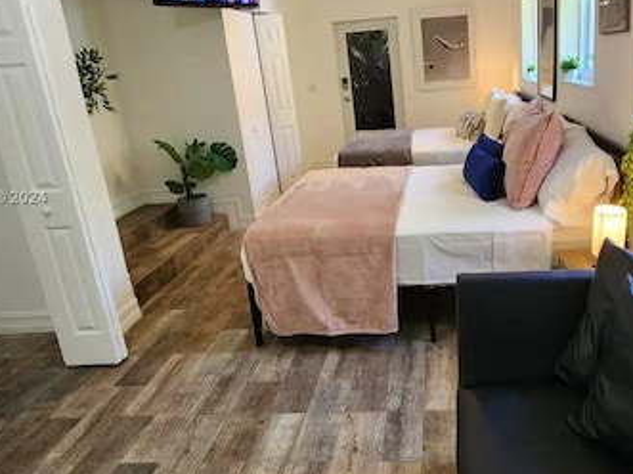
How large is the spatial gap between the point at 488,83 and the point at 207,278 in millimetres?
4299

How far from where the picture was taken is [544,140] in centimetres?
247

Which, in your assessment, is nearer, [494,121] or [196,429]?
[196,429]

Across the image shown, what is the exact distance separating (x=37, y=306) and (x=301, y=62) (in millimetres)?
4176

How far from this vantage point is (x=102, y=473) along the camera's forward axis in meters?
2.18

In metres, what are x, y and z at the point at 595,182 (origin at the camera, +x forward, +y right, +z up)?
(2.20, 1.32, 0.26)

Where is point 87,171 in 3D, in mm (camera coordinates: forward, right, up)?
(2936, -1162, 360)

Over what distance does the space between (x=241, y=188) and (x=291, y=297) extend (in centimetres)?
228

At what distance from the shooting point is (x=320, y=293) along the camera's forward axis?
2596 mm

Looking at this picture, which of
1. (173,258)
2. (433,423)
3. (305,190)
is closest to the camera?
(433,423)

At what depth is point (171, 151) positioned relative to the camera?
439 centimetres

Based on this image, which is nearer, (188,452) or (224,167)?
(188,452)

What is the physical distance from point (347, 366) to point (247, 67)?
10.4ft

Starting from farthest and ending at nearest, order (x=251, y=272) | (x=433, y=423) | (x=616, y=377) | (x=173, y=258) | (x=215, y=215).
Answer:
(x=215, y=215), (x=173, y=258), (x=251, y=272), (x=433, y=423), (x=616, y=377)

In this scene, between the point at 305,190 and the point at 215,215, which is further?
the point at 215,215

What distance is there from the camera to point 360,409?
223 centimetres

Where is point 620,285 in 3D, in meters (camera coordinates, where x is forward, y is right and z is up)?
(1.26, 0.82, -0.13)

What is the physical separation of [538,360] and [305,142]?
18.2 ft

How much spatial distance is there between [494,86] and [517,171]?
401 cm

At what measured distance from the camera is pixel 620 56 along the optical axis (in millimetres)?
2355

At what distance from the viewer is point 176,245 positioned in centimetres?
406

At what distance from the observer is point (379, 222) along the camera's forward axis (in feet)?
8.31

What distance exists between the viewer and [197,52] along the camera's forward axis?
436 cm
